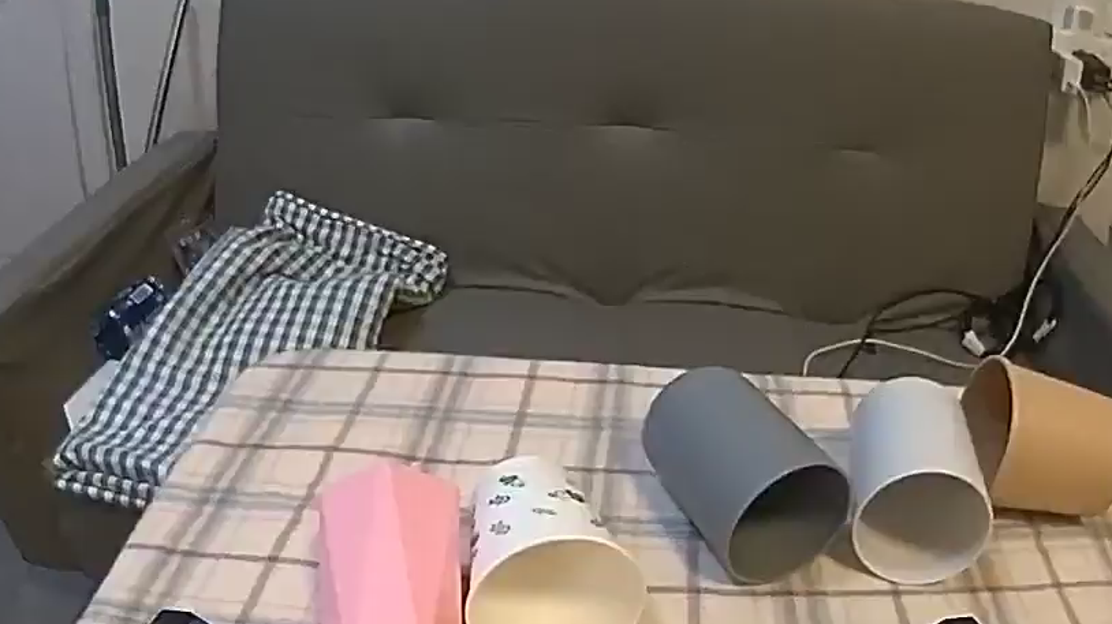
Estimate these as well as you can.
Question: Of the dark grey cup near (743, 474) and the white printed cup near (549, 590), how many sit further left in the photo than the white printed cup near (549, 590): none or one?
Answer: none

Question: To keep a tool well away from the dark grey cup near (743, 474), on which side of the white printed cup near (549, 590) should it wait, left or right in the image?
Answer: left

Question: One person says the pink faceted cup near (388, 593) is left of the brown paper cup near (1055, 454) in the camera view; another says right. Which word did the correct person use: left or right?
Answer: left

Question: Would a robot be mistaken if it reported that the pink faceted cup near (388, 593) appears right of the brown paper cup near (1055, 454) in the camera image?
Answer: yes

